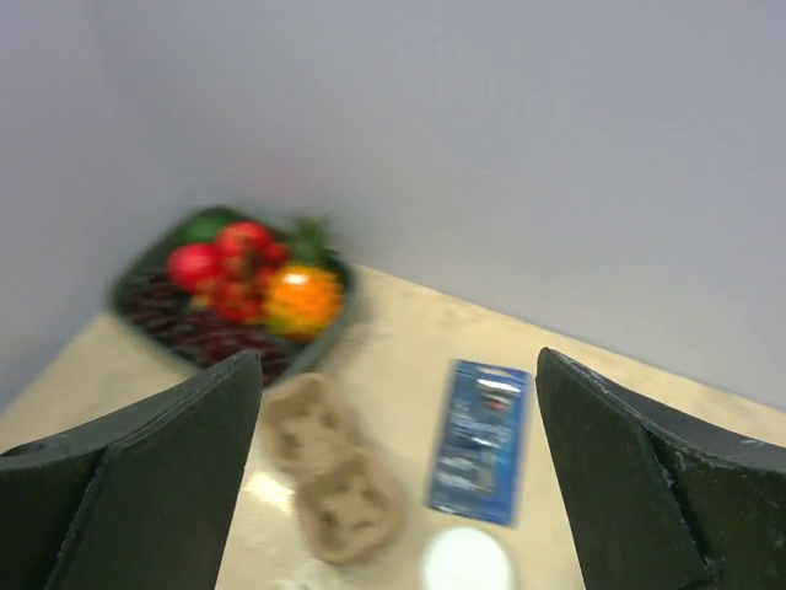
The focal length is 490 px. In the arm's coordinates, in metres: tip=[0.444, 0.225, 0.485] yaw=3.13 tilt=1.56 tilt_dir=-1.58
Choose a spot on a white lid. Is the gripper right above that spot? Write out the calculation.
White lid: pixel (462, 558)
Going straight down, the gripper lands: below the picture
Offset right in the picture ≈ 0.021 m
Offset up in the picture ≈ 0.033 m
Picture right, in the arm's axes = (cos(yaw), sin(yaw)) = (cos(3.13), sin(3.13)) = (-1.000, 0.012)
Picture up, in the arm's axes = (-sin(yaw), cos(yaw)) = (-0.012, -1.000)
Move = offset right × picture right + offset up × picture up = 0.021 × (-1.000, 0.012) + 0.033 × (-0.012, -1.000) = (-0.021, -0.033) m
Goal = tip + move = (0.444, 0.225) + (-0.021, -0.033) = (0.423, 0.192) m
Length of the move = √((-0.021)² + (-0.033)²) = 0.039 m
Lined up (within 0.02 m)? 0.039 ≥ 0.02, so no
